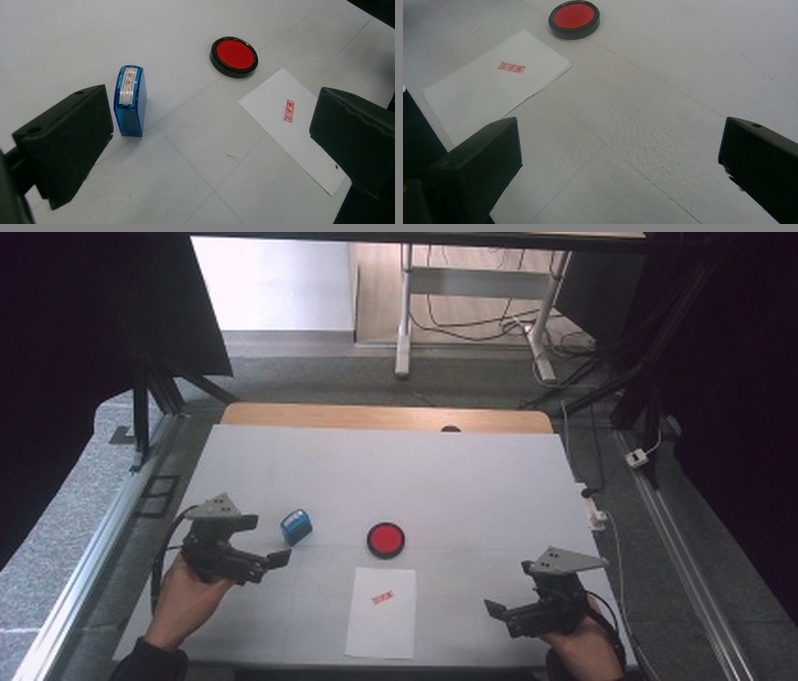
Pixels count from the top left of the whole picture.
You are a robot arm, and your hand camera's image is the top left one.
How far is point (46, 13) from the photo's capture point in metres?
0.263

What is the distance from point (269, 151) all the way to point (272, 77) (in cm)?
11.6

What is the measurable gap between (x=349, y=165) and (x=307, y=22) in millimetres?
405

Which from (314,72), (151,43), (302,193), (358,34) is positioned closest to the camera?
(302,193)

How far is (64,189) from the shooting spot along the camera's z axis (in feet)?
0.207

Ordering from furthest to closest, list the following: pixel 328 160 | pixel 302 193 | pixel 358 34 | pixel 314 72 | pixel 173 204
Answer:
pixel 358 34
pixel 314 72
pixel 328 160
pixel 302 193
pixel 173 204

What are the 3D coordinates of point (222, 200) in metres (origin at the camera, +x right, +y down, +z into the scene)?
(0.024, 0.084, 0.193)

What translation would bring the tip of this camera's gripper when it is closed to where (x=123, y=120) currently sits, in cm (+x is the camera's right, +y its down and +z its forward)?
(-7.0, 1.2, 7.0)

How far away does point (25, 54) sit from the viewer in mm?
226

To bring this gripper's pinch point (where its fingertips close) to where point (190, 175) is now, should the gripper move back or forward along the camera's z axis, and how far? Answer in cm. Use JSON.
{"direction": "forward", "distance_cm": 9.1}

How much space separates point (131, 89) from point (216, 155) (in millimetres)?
110

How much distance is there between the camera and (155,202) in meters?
0.180

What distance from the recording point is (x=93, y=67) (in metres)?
0.237

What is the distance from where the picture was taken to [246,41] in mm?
321

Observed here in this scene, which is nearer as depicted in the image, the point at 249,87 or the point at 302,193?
the point at 302,193

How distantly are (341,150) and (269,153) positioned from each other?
16.3 cm

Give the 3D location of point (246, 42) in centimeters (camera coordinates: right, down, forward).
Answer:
(7.3, -10.4, 30.1)

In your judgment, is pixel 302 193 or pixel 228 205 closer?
pixel 228 205

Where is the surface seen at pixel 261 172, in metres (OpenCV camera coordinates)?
(0.068, 0.065, 0.216)

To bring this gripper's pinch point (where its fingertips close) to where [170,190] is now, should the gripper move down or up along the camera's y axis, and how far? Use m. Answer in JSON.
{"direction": "down", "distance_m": 0.078}

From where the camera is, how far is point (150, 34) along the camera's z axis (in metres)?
0.284

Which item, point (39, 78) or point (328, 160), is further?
point (328, 160)

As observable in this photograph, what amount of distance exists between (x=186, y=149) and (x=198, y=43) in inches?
6.45

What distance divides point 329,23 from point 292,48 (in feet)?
0.483

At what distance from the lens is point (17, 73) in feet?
0.698

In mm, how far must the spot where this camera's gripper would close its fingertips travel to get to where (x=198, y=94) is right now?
143

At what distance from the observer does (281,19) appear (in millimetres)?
376
